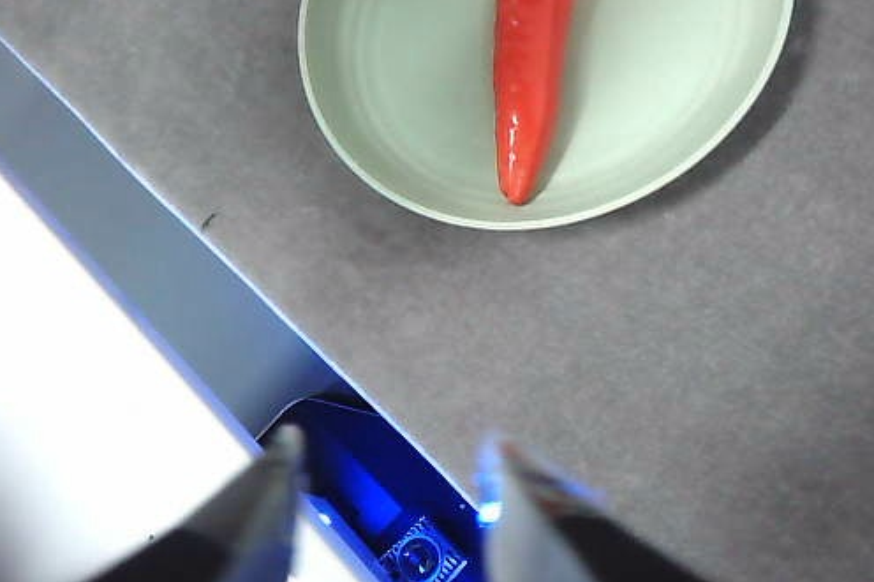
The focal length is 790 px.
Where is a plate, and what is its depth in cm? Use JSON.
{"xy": [645, 73], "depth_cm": 32.3}
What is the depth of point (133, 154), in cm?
38.7
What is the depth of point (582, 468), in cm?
29.7
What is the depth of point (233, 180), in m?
0.37
